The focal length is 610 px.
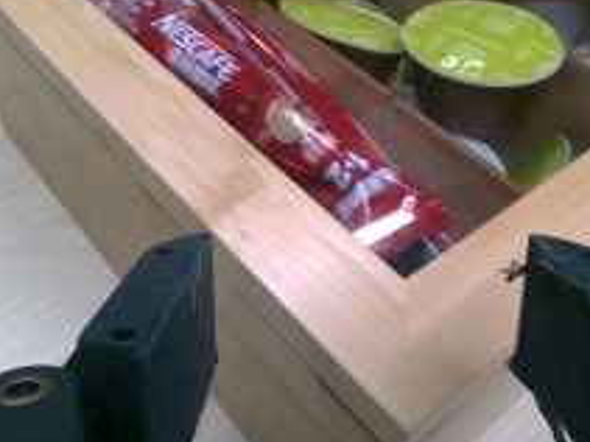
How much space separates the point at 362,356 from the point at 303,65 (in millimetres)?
120

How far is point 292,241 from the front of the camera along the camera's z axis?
5.07 inches

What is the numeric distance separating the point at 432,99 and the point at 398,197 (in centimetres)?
6.4

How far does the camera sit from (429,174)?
179 mm

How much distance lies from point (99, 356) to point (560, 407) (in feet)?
0.210

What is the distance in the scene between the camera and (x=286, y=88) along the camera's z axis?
190mm

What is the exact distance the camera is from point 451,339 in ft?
0.376

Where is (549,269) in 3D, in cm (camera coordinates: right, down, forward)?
(3.7, 0.7, 8.7)

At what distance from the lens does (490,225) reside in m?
0.135

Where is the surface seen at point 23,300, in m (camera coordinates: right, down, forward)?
(-0.096, 0.029, 0.218)

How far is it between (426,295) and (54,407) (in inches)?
3.05

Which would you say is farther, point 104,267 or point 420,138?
point 104,267

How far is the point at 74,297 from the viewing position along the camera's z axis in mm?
219

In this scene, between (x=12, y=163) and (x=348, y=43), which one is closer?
(x=348, y=43)

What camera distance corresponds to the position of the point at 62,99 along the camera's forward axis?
0.177 meters

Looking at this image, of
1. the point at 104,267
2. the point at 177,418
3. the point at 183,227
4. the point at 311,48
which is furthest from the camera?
the point at 104,267

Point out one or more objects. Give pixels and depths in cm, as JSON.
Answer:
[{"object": "box", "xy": [286, 264], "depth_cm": 12.5}]

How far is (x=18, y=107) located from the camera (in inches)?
9.15
